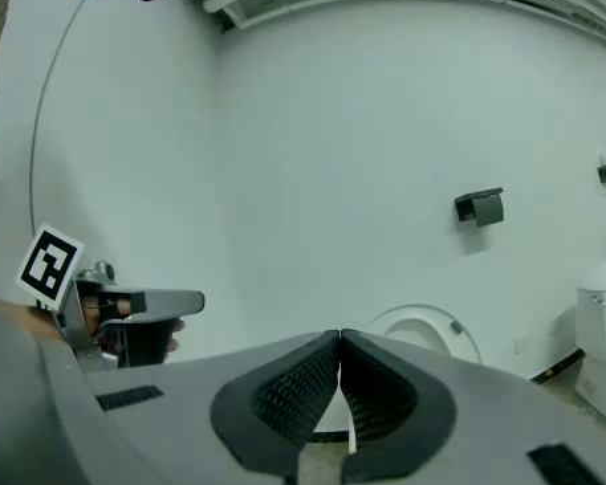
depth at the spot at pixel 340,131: 78.1 centimeters.
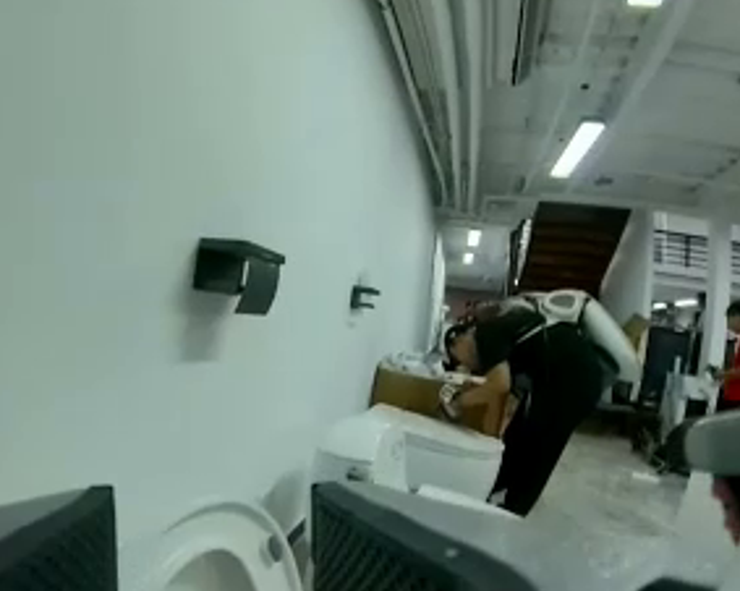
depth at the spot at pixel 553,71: 272.4 centimeters.
